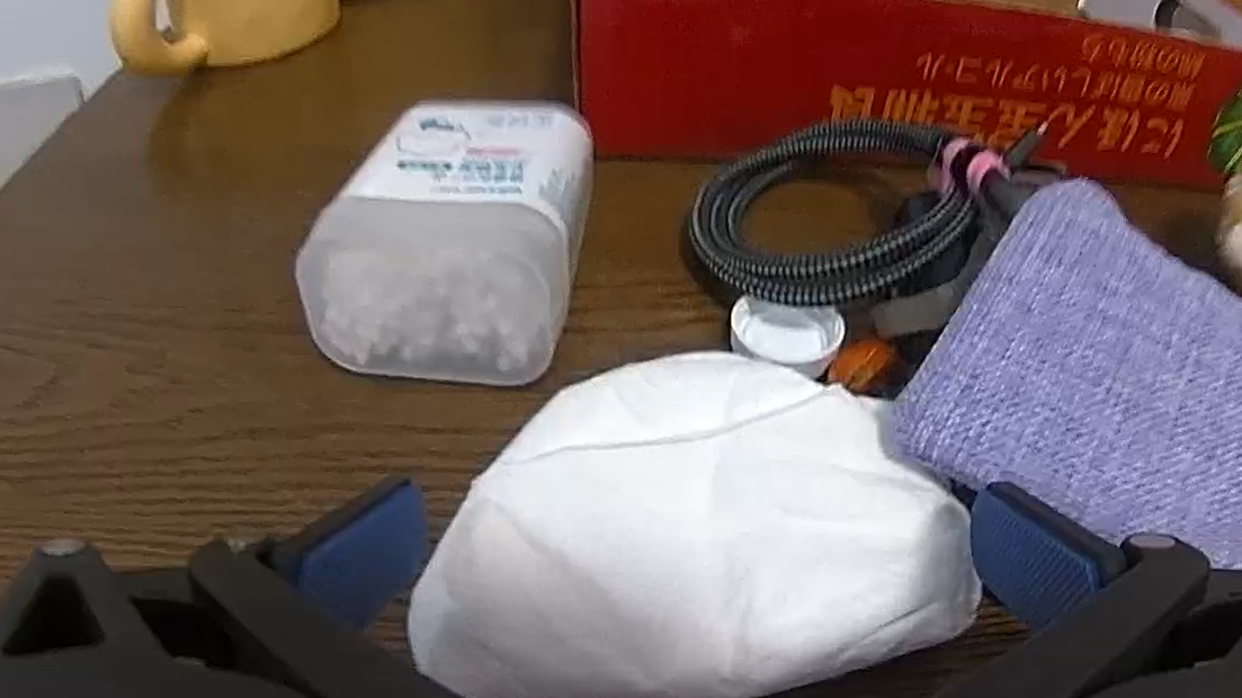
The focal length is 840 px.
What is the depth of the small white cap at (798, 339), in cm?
21.6
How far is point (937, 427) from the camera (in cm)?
16.2
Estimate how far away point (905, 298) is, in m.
0.207
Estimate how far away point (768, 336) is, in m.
0.217
